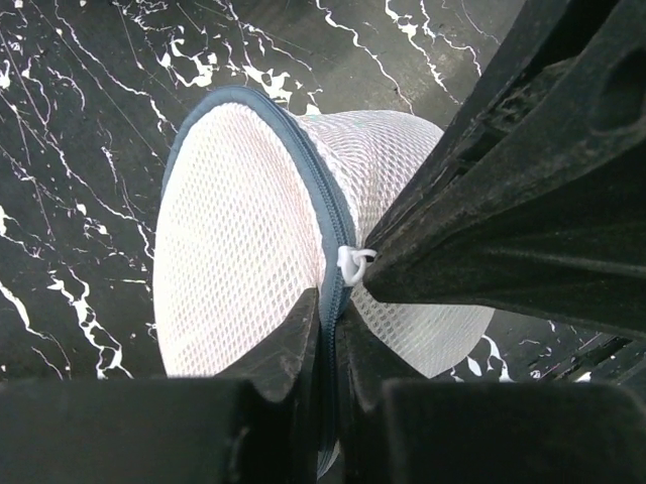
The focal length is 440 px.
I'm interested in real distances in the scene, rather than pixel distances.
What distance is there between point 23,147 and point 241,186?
10.12 inches

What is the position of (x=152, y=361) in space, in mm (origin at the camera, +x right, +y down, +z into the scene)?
(-127, 90, 328)

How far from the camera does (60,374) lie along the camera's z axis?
0.337m

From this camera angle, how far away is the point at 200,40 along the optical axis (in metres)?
0.306

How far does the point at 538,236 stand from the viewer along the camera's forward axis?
8.1 centimetres

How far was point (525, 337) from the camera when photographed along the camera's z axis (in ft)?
0.973

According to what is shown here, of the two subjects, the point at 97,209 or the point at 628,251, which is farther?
the point at 97,209

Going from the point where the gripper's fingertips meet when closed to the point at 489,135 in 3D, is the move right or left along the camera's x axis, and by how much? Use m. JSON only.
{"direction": "right", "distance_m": 0.028}

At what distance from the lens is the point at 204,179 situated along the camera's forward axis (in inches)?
6.99

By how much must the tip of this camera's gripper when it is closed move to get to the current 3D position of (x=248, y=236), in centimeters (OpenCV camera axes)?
(-2.9, -2.2, 1.1)

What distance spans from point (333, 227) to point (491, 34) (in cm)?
23.8

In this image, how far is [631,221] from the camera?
73 mm

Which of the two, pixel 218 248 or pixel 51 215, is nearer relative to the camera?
pixel 218 248

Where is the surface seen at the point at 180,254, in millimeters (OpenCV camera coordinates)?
(-62, 6, 191)

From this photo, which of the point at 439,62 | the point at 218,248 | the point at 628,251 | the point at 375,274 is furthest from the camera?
the point at 439,62

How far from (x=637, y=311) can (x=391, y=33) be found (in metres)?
0.259

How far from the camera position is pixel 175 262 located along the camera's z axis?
0.639ft

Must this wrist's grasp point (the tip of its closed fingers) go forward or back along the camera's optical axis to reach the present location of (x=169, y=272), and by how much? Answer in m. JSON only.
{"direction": "forward", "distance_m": 0.049}

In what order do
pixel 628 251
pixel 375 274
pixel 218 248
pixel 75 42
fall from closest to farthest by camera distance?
1. pixel 628 251
2. pixel 375 274
3. pixel 218 248
4. pixel 75 42

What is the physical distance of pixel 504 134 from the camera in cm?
7.5

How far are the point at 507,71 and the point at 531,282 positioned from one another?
0.150ft

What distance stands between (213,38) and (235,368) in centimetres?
28.3

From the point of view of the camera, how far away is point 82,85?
0.317 m

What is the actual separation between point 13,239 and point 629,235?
1.268 ft

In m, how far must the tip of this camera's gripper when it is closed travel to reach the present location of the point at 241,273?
0.036

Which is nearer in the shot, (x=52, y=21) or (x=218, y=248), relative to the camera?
(x=218, y=248)

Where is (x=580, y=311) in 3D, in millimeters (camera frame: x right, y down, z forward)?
(54, 15, 89)
